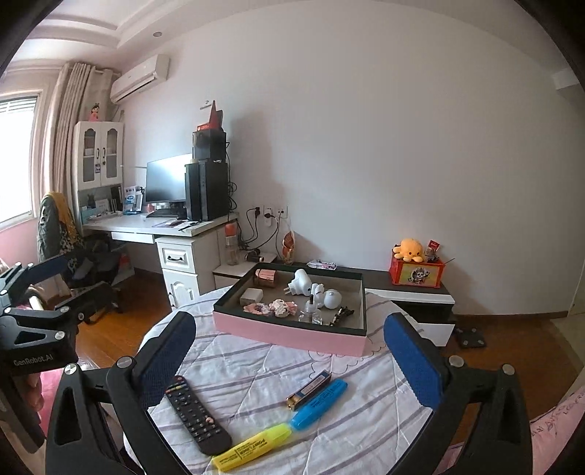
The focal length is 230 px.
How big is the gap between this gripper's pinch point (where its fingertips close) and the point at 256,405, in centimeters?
21.5

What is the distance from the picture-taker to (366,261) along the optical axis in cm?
143.9

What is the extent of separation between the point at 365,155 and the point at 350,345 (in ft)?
4.054

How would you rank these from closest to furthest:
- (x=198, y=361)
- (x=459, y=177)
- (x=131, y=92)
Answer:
(x=198, y=361)
(x=459, y=177)
(x=131, y=92)

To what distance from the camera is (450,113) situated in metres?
0.991

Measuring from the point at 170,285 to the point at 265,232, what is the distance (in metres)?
0.731

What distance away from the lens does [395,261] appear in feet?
4.147

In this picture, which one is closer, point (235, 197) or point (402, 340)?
point (402, 340)

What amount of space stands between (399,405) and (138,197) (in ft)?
7.650

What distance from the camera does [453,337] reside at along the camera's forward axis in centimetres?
121.1

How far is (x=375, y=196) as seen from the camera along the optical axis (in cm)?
130.5

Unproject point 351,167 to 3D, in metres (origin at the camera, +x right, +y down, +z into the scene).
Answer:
(0.396, -0.515, 1.295)

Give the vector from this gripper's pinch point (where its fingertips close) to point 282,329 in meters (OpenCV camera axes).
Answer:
(-0.010, 0.095, 0.233)

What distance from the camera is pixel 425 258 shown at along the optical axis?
46.92 inches

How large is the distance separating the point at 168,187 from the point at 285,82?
1148mm

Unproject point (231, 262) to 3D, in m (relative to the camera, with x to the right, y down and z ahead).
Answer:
(-0.356, 0.078, 1.403)

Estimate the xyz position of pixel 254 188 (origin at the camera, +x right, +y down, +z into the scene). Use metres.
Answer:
(-0.226, -0.421, 1.495)

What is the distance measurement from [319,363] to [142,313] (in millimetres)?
1711

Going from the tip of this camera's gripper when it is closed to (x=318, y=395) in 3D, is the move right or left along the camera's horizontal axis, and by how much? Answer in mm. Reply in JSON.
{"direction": "right", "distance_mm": 41}

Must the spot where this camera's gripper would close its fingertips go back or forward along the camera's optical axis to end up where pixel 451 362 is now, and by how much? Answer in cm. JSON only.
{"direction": "back", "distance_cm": 6.9}

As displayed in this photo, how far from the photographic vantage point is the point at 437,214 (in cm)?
121.9

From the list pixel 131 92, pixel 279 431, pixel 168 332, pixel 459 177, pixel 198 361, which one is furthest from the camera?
pixel 131 92

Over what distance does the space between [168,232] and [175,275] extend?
25.9cm

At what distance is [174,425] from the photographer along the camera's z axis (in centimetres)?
19.5

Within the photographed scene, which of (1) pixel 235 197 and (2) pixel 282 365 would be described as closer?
(2) pixel 282 365

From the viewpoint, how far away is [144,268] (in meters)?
2.091

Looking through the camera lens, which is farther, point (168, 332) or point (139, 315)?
point (139, 315)
